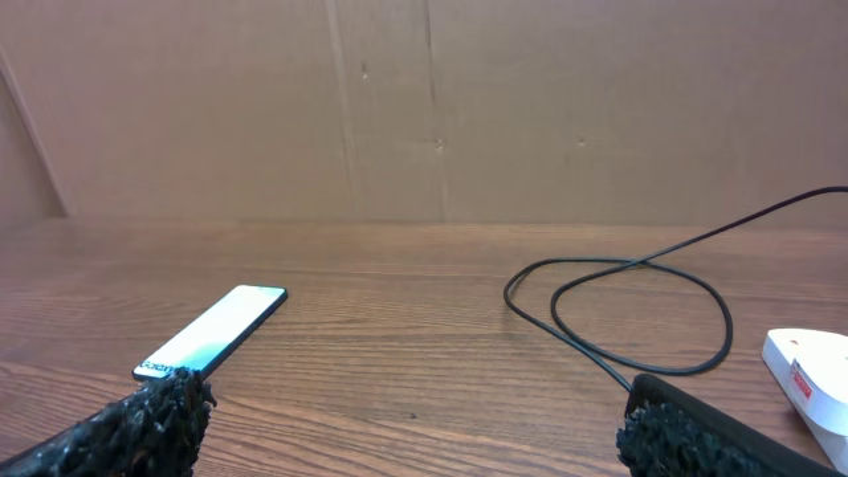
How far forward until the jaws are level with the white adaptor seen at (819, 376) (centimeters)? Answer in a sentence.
Along where the gripper points, the separation between its tips and the white adaptor seen at (819, 376) is 12.7 cm.

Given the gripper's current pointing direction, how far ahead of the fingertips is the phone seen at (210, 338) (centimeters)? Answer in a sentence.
Counting only the direction the gripper points, the phone seen at (210, 338) is ahead of the jaw tips by 27.8 cm.

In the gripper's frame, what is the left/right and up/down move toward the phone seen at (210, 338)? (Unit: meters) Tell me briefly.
Shift 0.215 m left and 0.203 m down.

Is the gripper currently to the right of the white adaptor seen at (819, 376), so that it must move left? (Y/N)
N

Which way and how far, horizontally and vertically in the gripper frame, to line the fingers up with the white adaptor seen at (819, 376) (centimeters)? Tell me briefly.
The gripper should go 23.8 cm right and 11.1 cm down.

